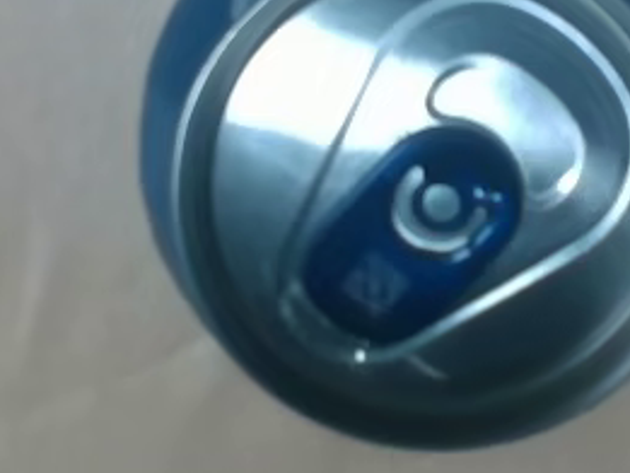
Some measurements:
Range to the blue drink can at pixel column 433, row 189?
roughly 153 millimeters
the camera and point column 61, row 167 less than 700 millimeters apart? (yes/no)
yes
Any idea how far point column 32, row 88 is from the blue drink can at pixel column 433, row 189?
roughly 184 millimeters
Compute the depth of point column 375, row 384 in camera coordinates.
roughly 161 millimeters
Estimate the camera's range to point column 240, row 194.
roughly 156 millimeters
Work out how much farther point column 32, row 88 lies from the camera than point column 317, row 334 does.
roughly 161 millimeters
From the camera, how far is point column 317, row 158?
roughly 153 millimeters
